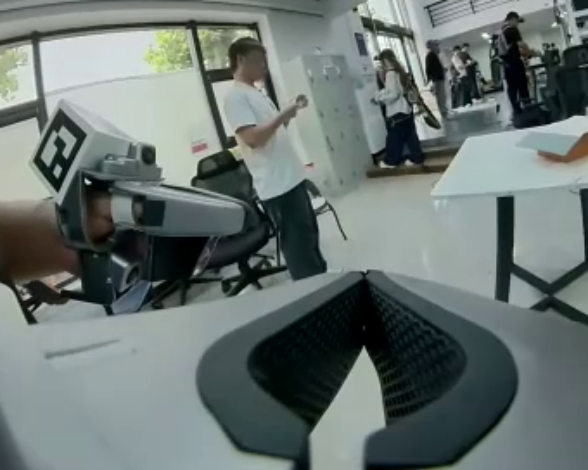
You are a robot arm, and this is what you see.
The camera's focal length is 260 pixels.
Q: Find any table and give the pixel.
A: (x=507, y=171)
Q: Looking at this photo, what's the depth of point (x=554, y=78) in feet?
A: 3.5
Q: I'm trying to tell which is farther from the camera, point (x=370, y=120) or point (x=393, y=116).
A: point (x=370, y=120)
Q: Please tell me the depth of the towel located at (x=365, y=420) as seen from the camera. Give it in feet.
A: Not in frame
